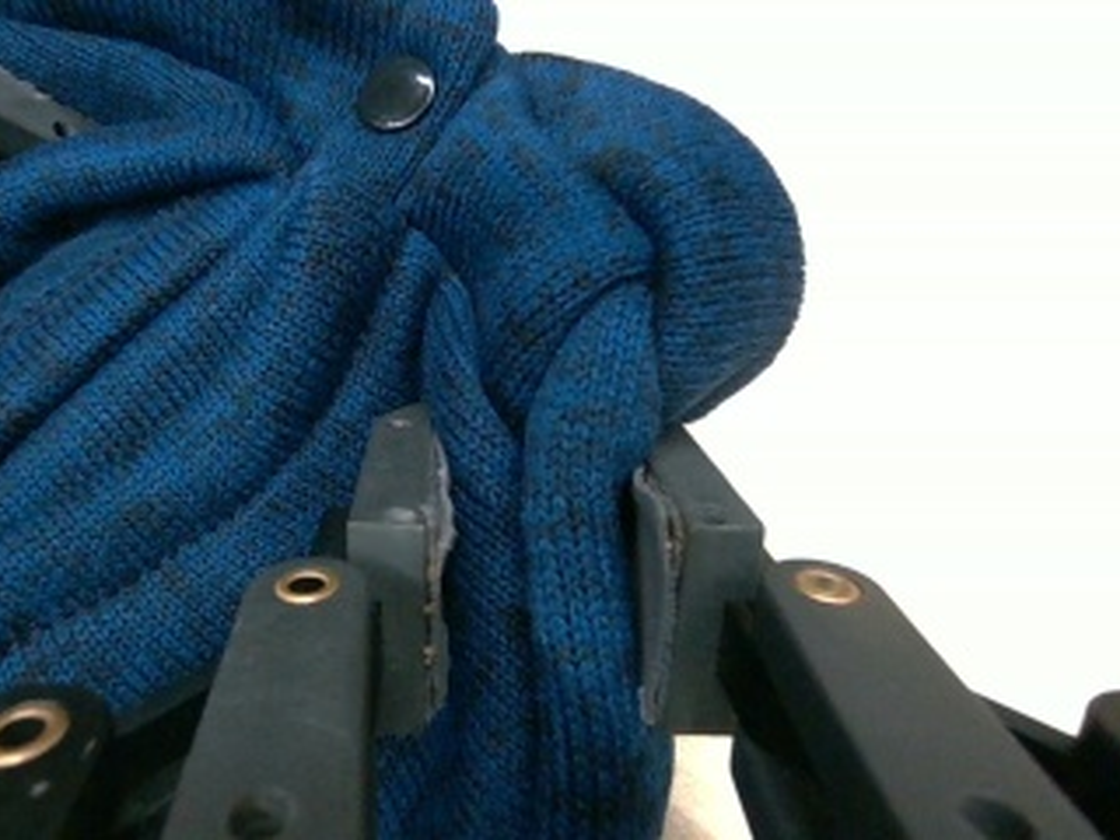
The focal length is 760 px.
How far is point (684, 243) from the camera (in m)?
0.084
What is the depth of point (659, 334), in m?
0.086
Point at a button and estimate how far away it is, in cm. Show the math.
Position in the image: (397, 92)
Edge pixels: (369, 123), (426, 66)
Span in pixels = √((426 - 369)² + (123 - 66)²) = 81 px
Actual span ≈ 1.0 cm
Depth = focal length · actual span / span in pixels = 760 · 1.0 / 81 = 9.4 cm
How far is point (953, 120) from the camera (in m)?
0.149
